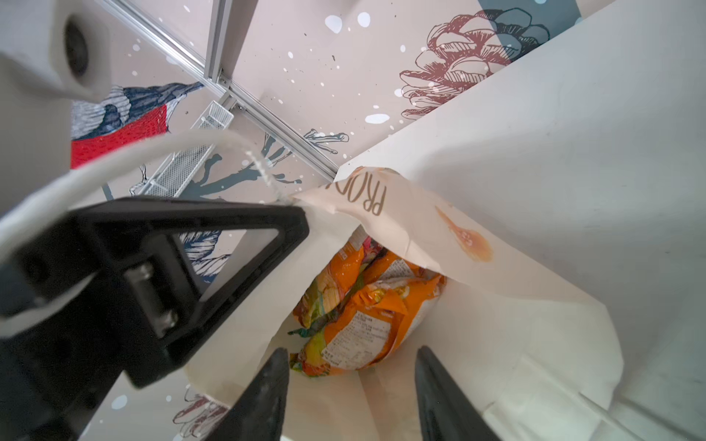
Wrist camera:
Of the two, pixel <632, 356> and pixel <345, 90>, the farther is pixel <345, 90>.
Of the two, pixel <85, 145> and pixel <589, 234>, the farther is pixel <85, 145>.
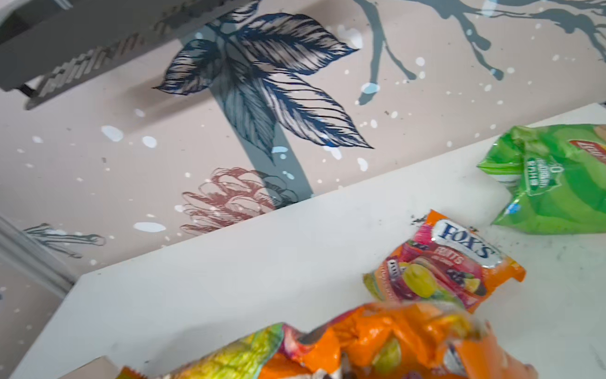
Of the two, pixel <527, 179> and pixel <70, 333>, the farther is pixel <70, 333>.
Of the two, pixel <266, 5> and pixel <189, 300>, the farther is pixel <189, 300>.
